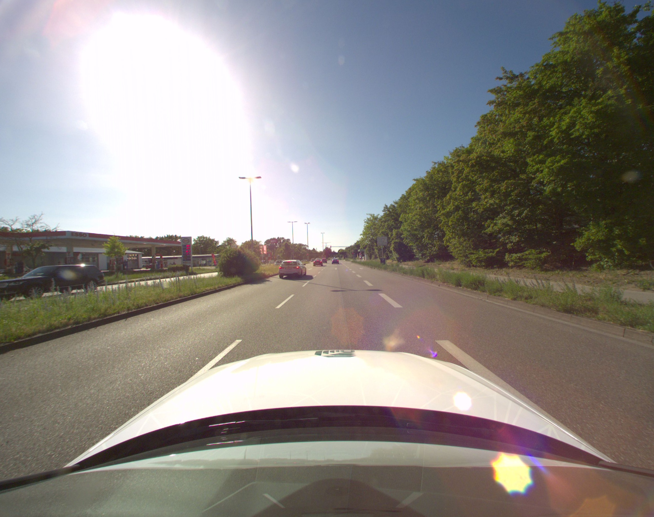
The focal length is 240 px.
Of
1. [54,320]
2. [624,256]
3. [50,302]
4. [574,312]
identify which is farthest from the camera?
[624,256]

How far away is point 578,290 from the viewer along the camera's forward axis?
23.2 feet

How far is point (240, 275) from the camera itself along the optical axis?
56.2ft

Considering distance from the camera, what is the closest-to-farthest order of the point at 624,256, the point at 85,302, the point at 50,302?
the point at 50,302 → the point at 85,302 → the point at 624,256

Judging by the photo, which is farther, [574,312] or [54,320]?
[574,312]

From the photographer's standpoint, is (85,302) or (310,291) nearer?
(85,302)

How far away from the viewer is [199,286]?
36.5ft

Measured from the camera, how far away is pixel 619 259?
9481 millimetres

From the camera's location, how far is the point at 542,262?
13175 mm

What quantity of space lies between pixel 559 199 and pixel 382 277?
10.8m

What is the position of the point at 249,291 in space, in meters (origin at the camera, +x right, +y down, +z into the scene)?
(-3.87, 1.59, 11.54)

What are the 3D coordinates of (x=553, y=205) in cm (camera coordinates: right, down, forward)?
(1141, -260, 1260)

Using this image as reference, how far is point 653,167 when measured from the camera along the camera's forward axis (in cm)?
874

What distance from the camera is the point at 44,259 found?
23990 mm

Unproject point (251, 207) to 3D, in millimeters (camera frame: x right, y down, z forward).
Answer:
(-8510, -5132, 25934)

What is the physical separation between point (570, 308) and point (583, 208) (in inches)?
285

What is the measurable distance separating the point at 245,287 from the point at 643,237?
16.4m

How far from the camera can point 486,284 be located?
957cm

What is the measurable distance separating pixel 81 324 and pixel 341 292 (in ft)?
26.2

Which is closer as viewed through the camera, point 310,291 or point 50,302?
point 50,302

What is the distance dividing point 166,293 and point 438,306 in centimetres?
933

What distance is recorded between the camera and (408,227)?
93.1 feet

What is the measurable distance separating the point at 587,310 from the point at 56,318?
468 inches
